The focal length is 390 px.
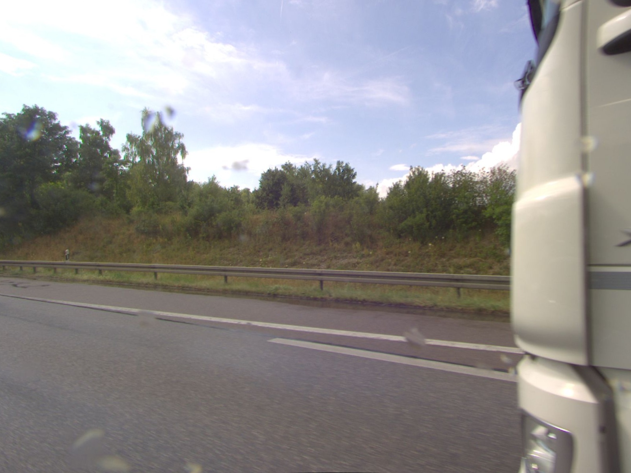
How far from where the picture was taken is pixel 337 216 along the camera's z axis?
70.1 feet

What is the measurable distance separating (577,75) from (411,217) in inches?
637

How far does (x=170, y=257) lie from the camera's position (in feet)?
80.8

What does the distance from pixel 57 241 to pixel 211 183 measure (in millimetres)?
22877

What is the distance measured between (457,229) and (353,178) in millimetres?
26318

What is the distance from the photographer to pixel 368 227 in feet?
64.2

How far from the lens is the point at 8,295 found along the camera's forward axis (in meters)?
12.4

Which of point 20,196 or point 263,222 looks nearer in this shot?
point 263,222

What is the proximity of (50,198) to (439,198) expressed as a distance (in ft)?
103

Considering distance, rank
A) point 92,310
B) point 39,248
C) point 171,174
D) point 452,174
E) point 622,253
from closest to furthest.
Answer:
1. point 622,253
2. point 92,310
3. point 452,174
4. point 39,248
5. point 171,174

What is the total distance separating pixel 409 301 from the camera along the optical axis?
30.5ft

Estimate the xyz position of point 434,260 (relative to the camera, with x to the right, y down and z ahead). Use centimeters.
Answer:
(492, 96, 1575)

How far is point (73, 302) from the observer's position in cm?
1061

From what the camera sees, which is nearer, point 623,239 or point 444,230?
point 623,239

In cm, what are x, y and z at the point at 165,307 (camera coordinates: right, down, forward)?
(-365, 168, 965)

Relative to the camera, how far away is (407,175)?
19525 mm

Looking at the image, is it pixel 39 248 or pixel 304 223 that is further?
pixel 39 248

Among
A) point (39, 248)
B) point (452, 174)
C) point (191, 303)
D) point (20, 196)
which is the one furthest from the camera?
point (20, 196)

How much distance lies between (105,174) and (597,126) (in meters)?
48.0

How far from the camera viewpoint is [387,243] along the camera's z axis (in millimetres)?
18015

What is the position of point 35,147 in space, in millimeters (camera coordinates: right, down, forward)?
(-23433, -7169, 33848)

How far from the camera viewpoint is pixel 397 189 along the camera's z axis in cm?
1948

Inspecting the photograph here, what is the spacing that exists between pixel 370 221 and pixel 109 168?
1357 inches
